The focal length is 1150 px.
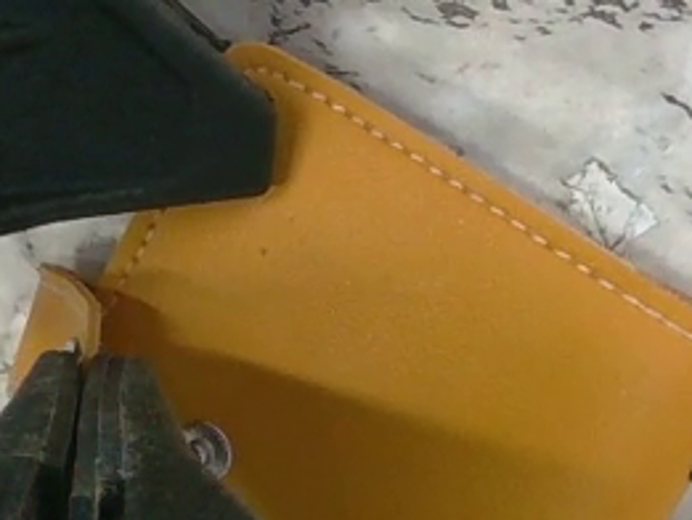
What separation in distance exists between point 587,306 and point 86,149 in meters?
0.063

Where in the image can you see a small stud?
(208, 447)

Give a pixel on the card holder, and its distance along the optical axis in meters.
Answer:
(460, 375), 0.149 meters

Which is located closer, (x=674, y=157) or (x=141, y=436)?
(x=141, y=436)

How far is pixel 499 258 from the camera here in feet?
0.481

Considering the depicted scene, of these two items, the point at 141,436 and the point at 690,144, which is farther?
the point at 690,144

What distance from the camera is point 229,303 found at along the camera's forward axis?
0.504 feet

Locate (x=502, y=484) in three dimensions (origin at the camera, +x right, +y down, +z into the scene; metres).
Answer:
(0.019, 0.028, 0.150)

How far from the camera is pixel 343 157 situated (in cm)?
15.0

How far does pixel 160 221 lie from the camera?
0.155 meters

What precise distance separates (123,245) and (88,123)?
0.028 meters

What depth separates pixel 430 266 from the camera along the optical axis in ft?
0.486

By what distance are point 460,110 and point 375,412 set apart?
0.137ft

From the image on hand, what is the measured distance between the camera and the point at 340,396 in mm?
152

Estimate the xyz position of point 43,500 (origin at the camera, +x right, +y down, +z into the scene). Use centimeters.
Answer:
(-2.5, 2.0, 9.3)

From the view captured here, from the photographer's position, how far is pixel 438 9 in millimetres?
157

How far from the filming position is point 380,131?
0.149 m

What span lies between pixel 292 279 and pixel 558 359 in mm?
34
